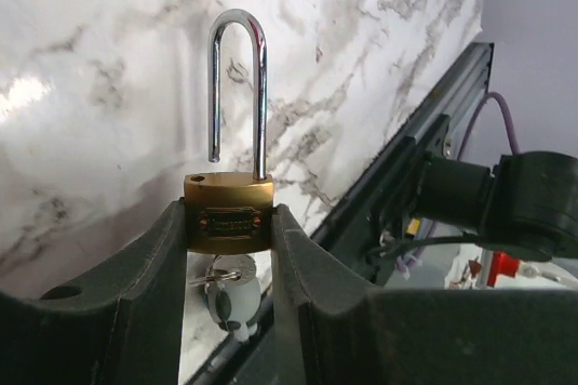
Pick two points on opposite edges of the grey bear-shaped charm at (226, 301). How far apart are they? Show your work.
True size ~ 2.4 cm
Opposite edges: (209, 312), (258, 282)
Apparent size = sqrt((258 - 209)**2 + (312 - 282)**2) = 57 px
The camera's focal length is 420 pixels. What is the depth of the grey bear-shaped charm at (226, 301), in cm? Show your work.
Depth = focal length * true size / apparent size = 420 * 2.4 / 57 = 17.7 cm
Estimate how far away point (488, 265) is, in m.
1.268
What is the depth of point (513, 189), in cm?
34.5
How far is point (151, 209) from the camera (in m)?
0.154
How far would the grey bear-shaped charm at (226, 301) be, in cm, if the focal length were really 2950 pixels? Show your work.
Depth = focal length * true size / apparent size = 2950 * 2.4 / 57 = 124.2 cm
